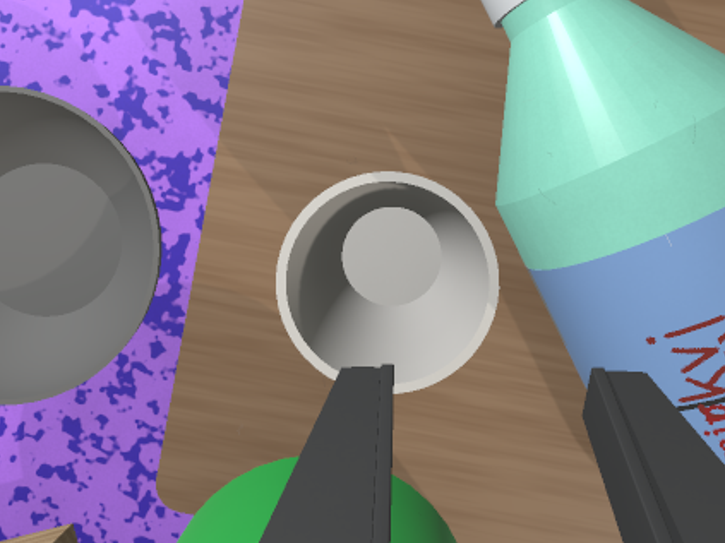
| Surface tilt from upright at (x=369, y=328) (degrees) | 9 |
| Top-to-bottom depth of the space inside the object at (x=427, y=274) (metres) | 0.06 |
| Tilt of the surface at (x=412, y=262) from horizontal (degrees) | 0 |
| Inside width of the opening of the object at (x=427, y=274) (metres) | 0.04 |
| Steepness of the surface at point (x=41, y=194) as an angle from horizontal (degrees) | 0 |
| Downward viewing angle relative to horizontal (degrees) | 82 |
